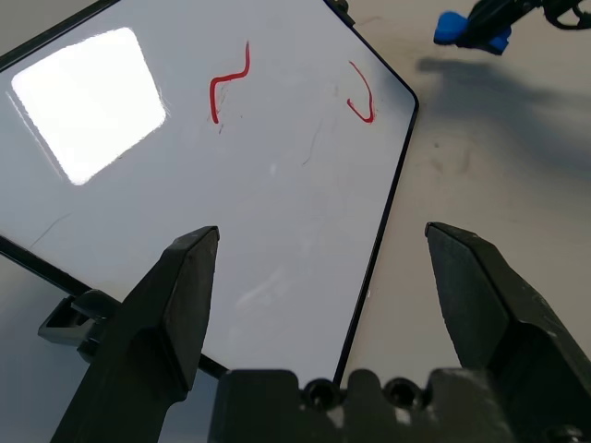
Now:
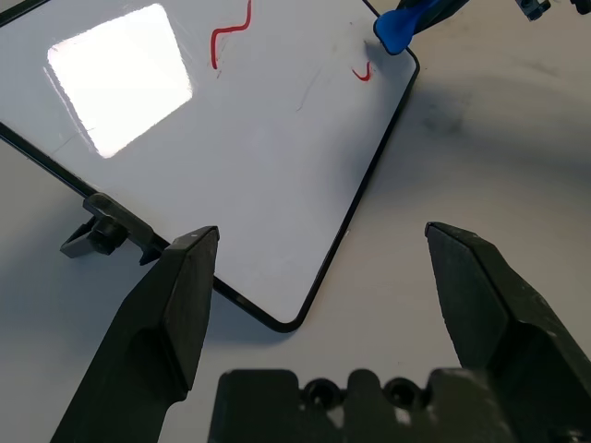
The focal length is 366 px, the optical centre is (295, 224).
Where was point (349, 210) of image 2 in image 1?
[368, 269]
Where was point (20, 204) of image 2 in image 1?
out of view
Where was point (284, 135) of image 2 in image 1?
[295, 190]
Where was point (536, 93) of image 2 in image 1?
[539, 127]
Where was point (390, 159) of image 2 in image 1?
[401, 204]
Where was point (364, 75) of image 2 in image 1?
[367, 116]
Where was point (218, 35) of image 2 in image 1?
[217, 85]
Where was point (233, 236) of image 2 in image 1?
[248, 318]
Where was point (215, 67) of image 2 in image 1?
[216, 121]
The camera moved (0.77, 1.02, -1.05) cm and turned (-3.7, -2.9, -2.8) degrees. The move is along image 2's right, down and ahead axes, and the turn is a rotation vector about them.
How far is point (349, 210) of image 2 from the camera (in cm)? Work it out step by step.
Same point in image 1: (368, 269)
Lens distortion: small
Corrected for the turn = (368, 269) rotated by (3.7, 2.9, 2.8) degrees = (385, 250)
Disparity in y = 250 − 210 = 40 px
Pixels from centre = 250 − 224 = 26 px
Depth = (focal length × move down − pixels from centre × move ahead) / disparity = (366 × 1.02 − 26 × (-1.05)) / 40 = (373.32 − (-27.3)) / 40 = 400.62 / 40 = 10.0 cm
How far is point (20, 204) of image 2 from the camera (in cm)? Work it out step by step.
Same point in image 1: out of view, so can't triangulate
Estimated depth ≈ 11.3 cm
